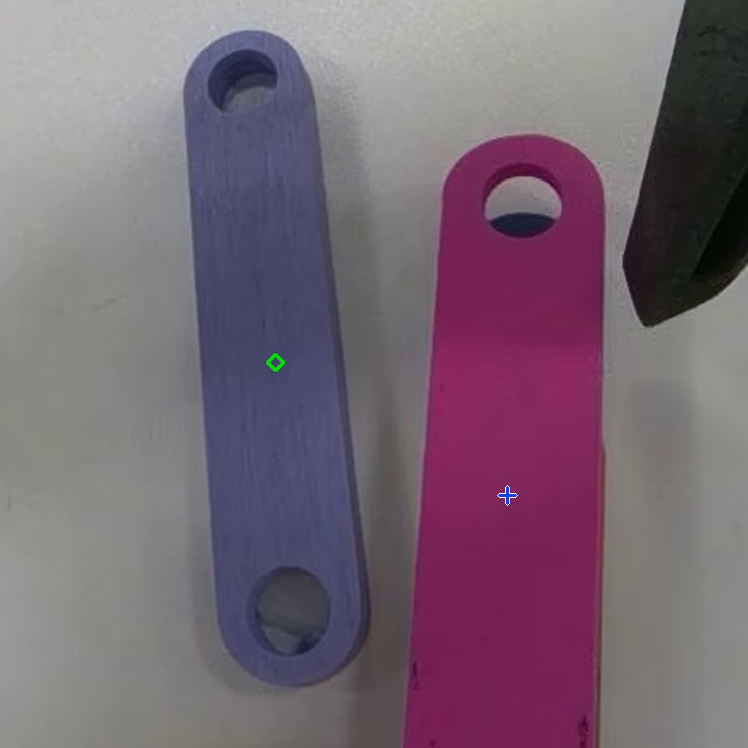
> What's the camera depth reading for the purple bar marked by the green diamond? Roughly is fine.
6 inches
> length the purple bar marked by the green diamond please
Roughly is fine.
3 inches
